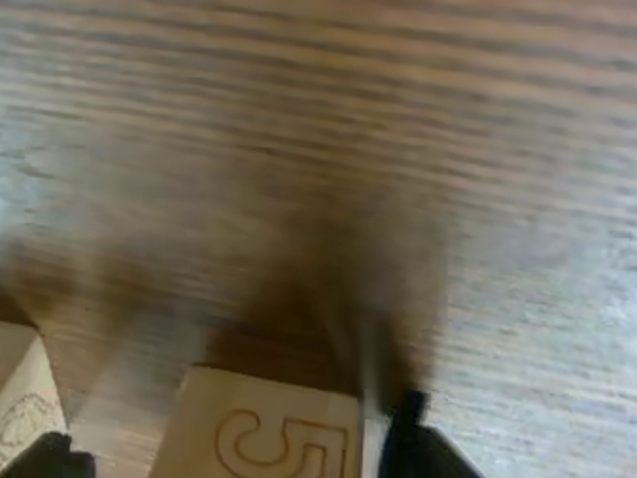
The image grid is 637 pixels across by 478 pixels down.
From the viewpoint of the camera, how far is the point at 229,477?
84 millimetres

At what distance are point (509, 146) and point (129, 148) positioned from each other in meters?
0.047

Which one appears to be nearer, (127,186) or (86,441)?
(127,186)

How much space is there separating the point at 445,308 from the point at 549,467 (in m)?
0.037

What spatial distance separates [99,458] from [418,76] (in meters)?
0.100

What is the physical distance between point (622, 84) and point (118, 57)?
0.057 metres

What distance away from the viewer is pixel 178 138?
0.260 feet

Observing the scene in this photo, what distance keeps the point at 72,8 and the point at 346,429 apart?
2.79 inches

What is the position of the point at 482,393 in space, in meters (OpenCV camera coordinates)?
(0.024, 0.024, 0.099)

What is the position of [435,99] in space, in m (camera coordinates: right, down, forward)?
(0.013, -0.016, 0.074)

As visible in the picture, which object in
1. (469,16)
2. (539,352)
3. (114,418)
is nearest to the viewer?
(469,16)

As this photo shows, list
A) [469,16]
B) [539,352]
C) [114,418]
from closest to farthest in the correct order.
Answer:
1. [469,16]
2. [539,352]
3. [114,418]

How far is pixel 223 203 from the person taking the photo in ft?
0.276

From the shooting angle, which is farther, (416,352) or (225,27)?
(416,352)

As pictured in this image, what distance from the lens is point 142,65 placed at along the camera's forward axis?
0.074 metres

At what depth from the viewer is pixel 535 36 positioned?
6.9cm

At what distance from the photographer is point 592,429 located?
10.1 cm

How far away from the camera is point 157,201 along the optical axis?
0.085m

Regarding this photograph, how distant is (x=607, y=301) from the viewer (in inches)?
3.44

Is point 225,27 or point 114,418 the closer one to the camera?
point 225,27

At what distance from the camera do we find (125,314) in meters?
0.098

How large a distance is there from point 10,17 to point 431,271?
0.211 feet

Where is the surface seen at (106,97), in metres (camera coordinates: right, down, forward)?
(-0.028, -0.019, 0.077)
